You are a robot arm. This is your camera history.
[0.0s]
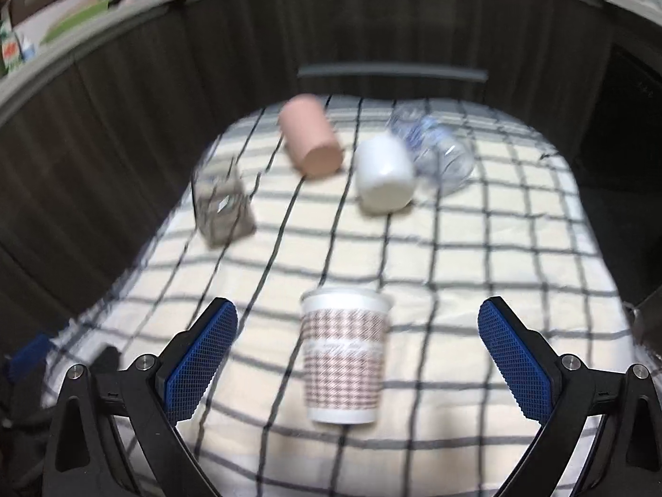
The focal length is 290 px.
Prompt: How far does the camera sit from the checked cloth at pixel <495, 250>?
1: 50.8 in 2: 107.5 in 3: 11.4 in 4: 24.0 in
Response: 3

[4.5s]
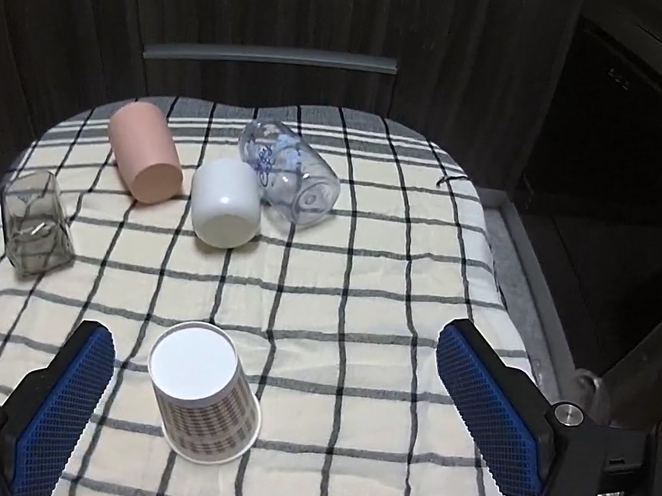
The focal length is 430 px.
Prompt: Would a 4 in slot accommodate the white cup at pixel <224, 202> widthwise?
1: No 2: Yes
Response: 2

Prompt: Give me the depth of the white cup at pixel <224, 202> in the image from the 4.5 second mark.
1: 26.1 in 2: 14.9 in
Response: 2

